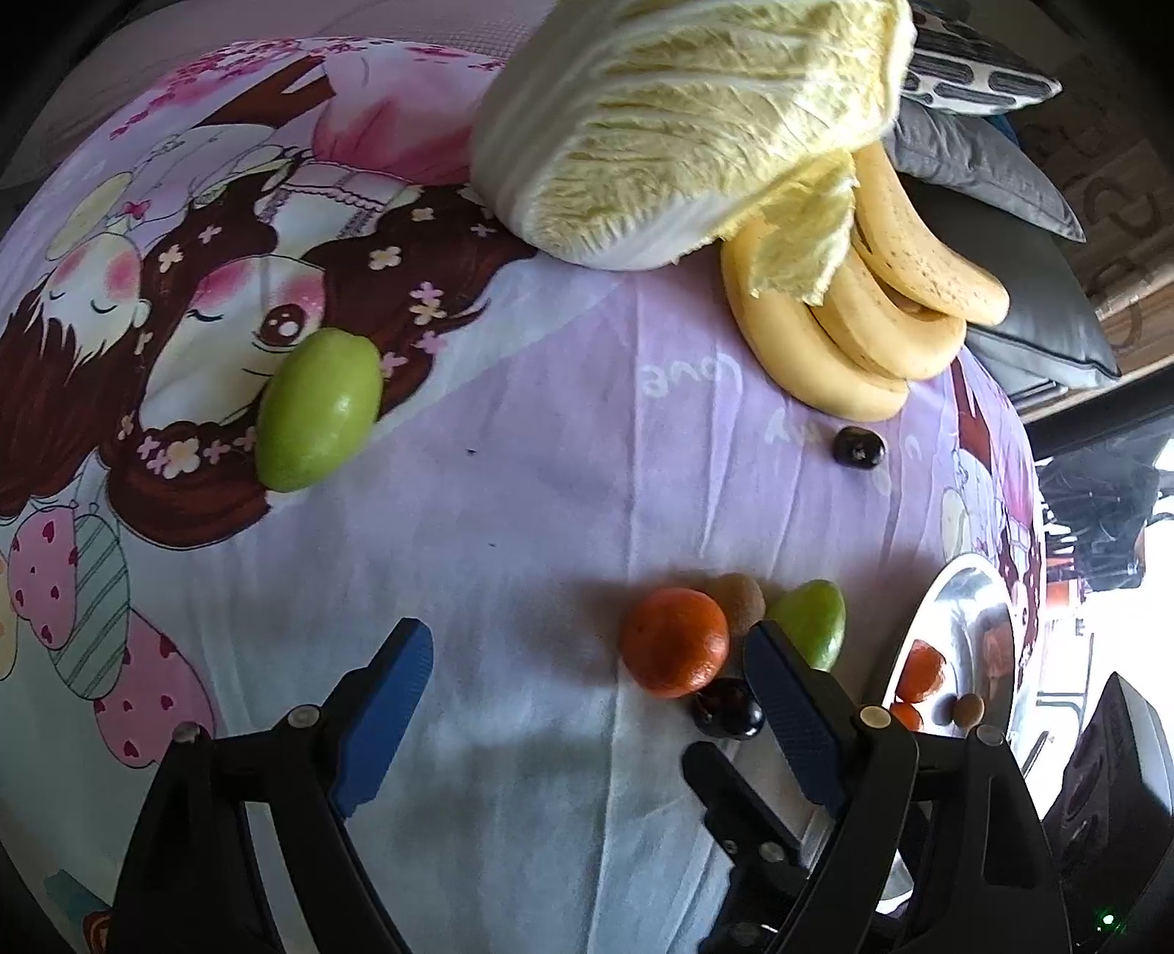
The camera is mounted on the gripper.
> Quick check: the orange at <674, 641> wider than 7.4 centimetres? Write 1 for yes and 0 for no.
0
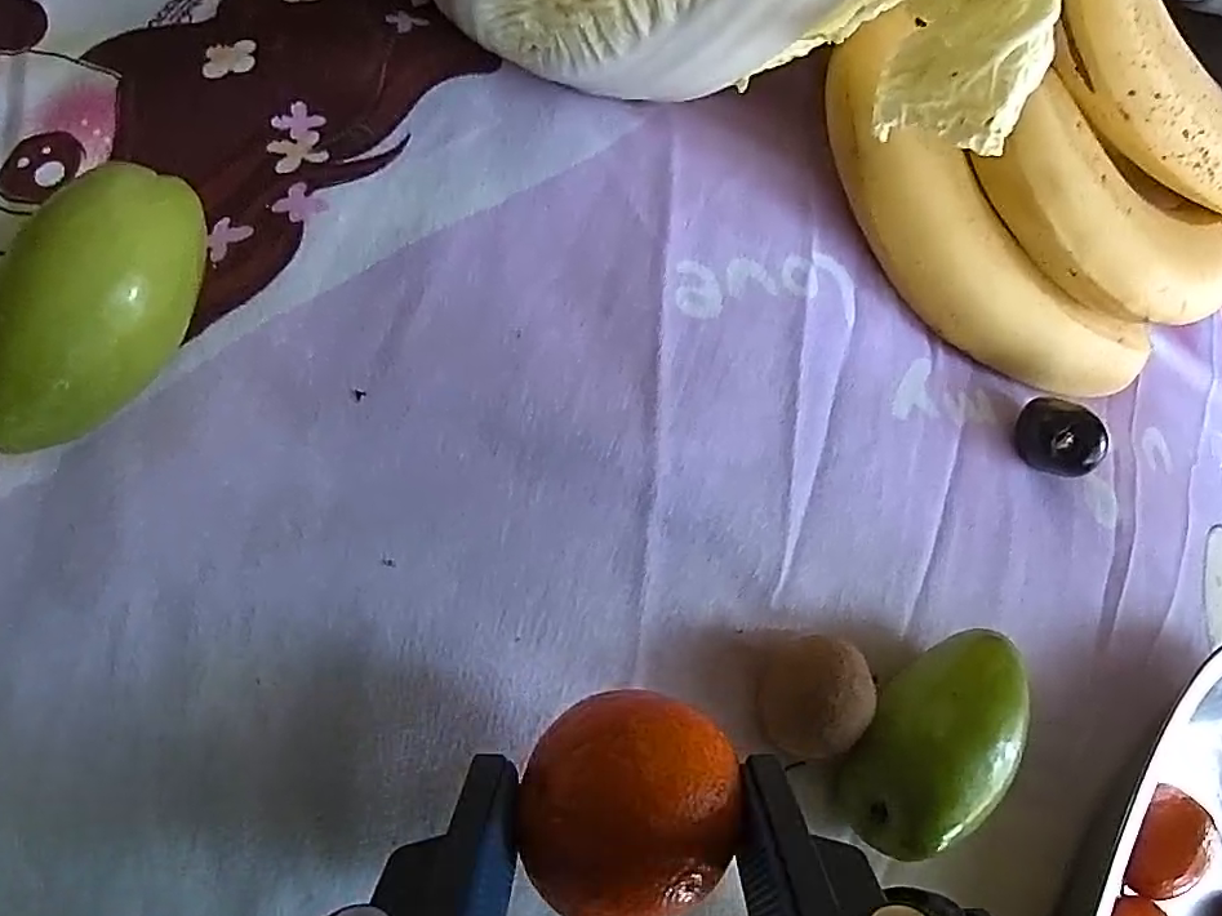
> Quick check: the small brown fruit at <818, 693> wider than 1 centimetre? Write 1 for yes and 0 for no.
1
